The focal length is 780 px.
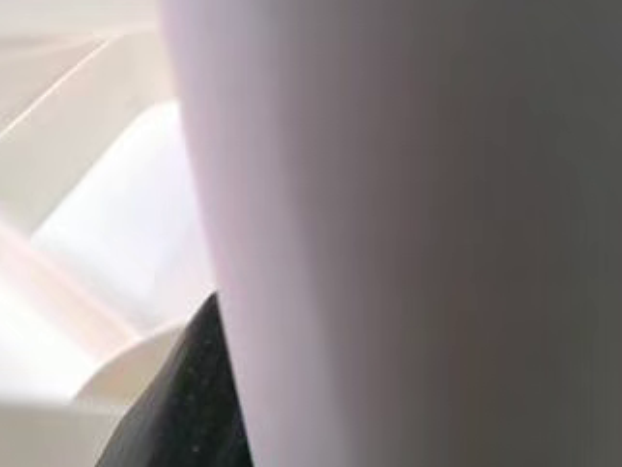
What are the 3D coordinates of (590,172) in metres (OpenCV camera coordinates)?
(0.016, -0.003, 0.043)

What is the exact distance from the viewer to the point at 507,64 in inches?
1.60

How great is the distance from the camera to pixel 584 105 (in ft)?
0.135

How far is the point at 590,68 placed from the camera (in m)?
0.040

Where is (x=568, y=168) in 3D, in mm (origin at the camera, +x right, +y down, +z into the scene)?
(15, -4, 43)

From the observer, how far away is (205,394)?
2.54 inches

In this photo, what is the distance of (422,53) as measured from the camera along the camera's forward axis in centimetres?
4.2

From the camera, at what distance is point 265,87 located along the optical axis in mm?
48

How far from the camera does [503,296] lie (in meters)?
0.048

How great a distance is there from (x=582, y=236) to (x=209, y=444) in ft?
0.105

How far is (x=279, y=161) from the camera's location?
50 millimetres

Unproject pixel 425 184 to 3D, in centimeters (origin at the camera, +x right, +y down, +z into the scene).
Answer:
(0.7, -0.3, 4.5)

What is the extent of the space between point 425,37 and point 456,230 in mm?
12

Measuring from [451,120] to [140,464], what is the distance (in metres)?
0.036

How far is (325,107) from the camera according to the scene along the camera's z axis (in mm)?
46

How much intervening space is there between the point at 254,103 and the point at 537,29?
0.018m
